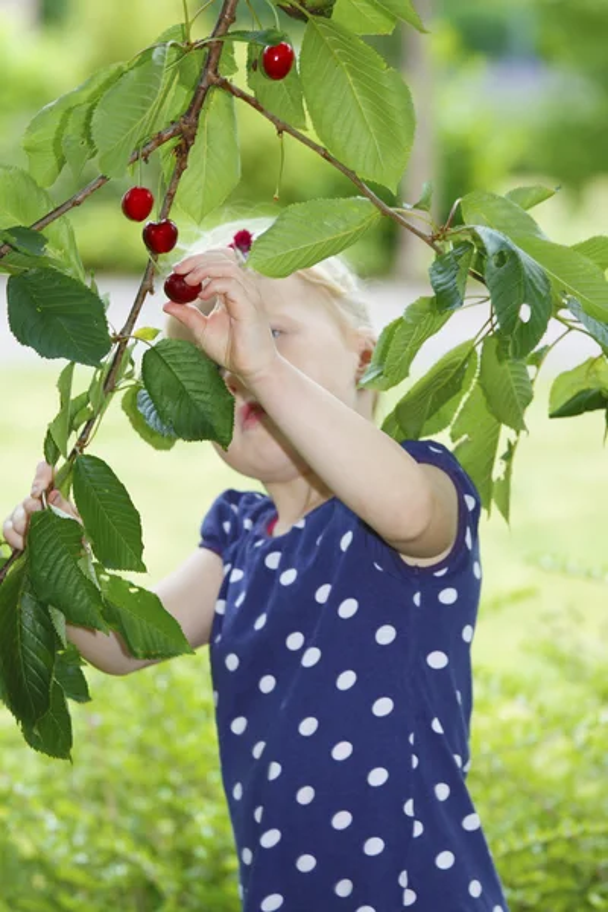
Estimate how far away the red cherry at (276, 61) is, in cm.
194.1
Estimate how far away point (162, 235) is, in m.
1.919
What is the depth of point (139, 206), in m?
1.958
